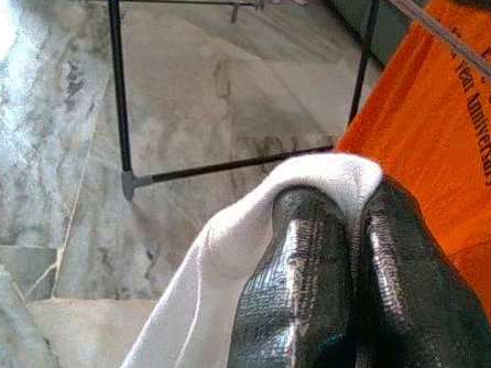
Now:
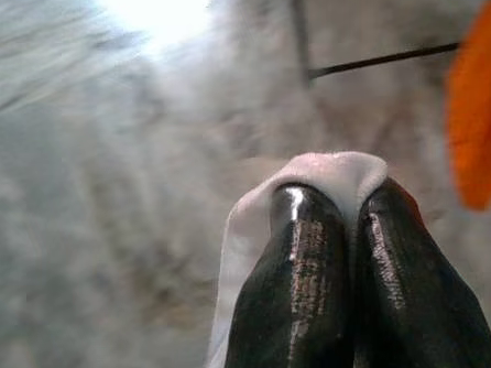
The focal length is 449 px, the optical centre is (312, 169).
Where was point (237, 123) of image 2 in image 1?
[28, 247]
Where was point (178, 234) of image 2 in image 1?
out of view
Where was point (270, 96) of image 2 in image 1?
[77, 206]
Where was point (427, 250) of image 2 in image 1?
on the gripper
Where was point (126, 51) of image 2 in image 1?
out of view
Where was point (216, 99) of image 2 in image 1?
out of view
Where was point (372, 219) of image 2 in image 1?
on the gripper
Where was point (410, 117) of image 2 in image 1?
hidden
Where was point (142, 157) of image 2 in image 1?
out of view
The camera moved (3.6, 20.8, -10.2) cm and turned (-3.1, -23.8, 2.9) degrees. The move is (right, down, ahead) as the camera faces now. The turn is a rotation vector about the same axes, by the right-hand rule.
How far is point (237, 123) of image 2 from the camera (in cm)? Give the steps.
Match in image 1: (28, 247)
Lens distortion: small
Corrected for the turn = (28, 247) rotated by (3.1, 23.8, -2.9) degrees = (249, 220)
Shift in y = 220 - 123 = 97 px
Pixels from centre = 220 - 169 = 51 px
Depth = (focal length * move down - pixels from centre * move ahead) / shift = (449 * 20.8 - 51 * (-10.2)) / 97 = (9339.2 - (-520.2)) / 97 = 9859.4 / 97 = 101.6 cm
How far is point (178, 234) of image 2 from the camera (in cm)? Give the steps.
Match in image 1: out of view, so can't triangulate
Estimated depth ≈ 86.6 cm
